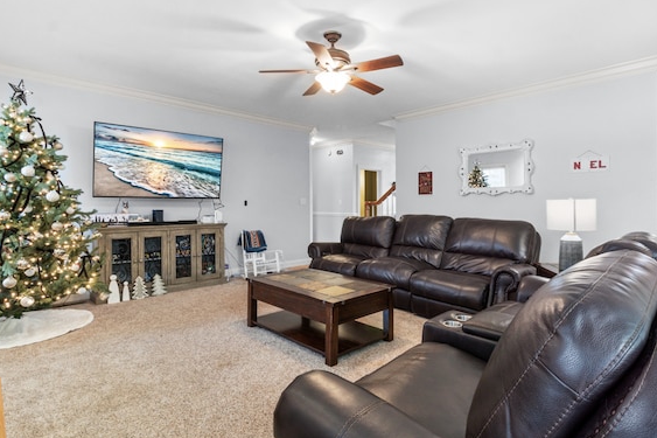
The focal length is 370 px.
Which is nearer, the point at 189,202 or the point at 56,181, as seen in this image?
the point at 56,181

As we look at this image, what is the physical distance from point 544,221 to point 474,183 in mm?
984

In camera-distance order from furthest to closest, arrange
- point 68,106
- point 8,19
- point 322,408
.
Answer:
point 68,106, point 8,19, point 322,408

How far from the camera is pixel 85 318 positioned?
3688 mm

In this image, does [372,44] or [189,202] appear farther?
[189,202]

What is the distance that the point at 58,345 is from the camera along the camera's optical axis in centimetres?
303

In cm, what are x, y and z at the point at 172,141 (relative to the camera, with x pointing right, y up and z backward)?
(-204, 101, -497)

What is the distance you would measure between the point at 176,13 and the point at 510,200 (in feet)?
13.7

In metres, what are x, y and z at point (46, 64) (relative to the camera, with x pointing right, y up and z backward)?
(-2.84, 1.55, -3.87)

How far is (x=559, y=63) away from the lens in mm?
3754

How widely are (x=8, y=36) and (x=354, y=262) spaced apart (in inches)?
149

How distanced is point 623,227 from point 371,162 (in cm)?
545

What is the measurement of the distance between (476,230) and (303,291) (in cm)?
210

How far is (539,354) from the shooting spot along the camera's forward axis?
709 mm

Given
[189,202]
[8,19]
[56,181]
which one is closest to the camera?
[8,19]

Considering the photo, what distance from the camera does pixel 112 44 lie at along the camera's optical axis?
3.41 meters

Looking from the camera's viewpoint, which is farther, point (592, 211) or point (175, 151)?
point (175, 151)

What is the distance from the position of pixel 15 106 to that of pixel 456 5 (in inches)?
149

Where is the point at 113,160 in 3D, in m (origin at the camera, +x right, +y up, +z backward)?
(-2.55, 0.70, -4.56)

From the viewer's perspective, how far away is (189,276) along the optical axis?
4945 millimetres

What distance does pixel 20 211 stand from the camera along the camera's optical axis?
11.0ft

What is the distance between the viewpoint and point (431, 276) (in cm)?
357

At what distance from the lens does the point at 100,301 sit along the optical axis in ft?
13.9
